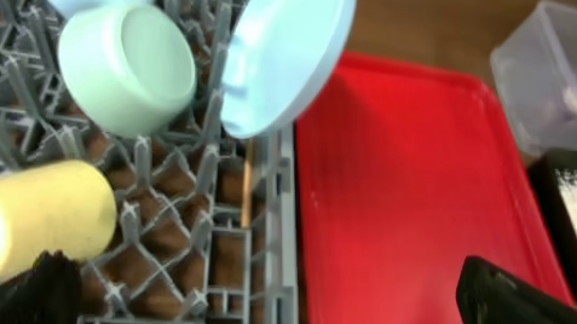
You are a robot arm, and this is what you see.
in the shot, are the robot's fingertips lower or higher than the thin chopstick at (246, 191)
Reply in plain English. In the shot, the robot's fingertips appear lower than the thin chopstick at (246, 191).
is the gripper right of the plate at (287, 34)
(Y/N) N
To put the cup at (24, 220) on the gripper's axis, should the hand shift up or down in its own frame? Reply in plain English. For pointing at the cup at (24, 220), the required vertical shift in the gripper frame is down.
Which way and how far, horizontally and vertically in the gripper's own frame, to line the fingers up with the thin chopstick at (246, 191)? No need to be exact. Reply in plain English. To center the thin chopstick at (246, 191) on the tool axis, the gripper moves 2 cm left and 13 cm down.
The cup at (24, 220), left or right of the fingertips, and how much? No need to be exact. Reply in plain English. The lateral offset of the cup at (24, 220) from the gripper fingertips is 14 cm left.
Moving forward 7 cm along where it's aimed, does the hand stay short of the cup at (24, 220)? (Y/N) Y
